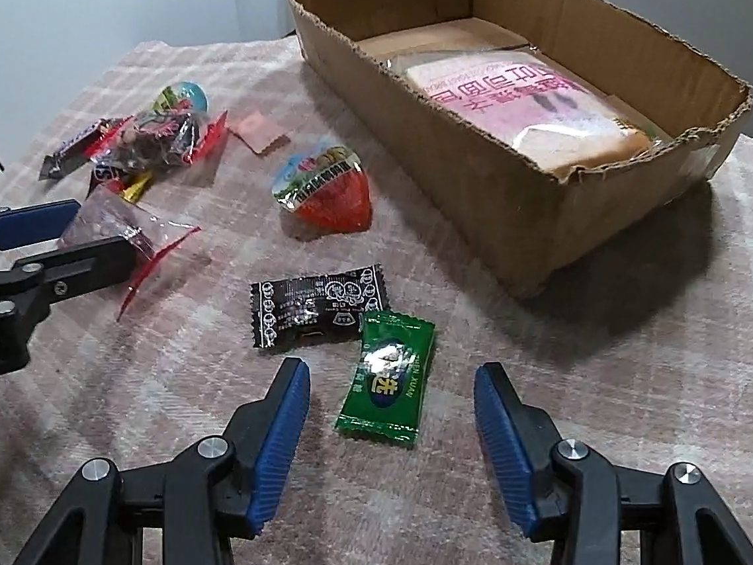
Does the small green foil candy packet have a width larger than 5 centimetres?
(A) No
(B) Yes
(A)
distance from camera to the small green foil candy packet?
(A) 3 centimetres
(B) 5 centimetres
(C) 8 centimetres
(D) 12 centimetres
(D)
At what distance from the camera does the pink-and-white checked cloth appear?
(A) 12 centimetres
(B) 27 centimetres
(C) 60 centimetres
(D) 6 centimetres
(A)
